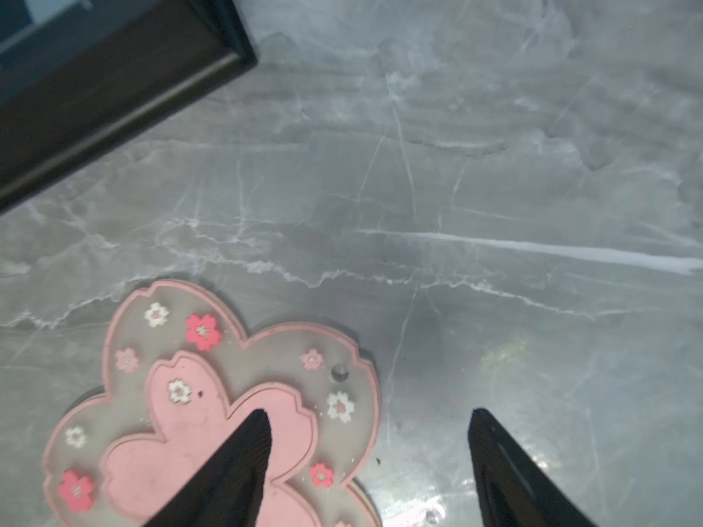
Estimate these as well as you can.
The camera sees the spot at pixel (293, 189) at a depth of 0.12 m.
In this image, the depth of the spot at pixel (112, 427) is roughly 0.14 m.
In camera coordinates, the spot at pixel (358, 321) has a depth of 0.12 m.
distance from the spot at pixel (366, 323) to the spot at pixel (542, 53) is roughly 0.12 m
